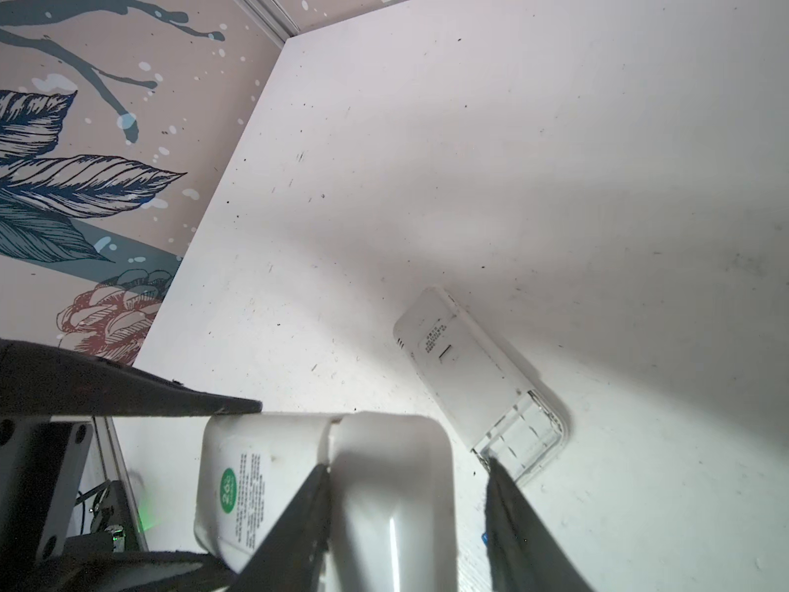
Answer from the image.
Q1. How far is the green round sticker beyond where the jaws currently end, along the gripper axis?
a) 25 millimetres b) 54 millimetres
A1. a) 25 millimetres

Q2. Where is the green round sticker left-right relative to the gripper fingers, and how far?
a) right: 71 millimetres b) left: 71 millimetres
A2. b) left: 71 millimetres

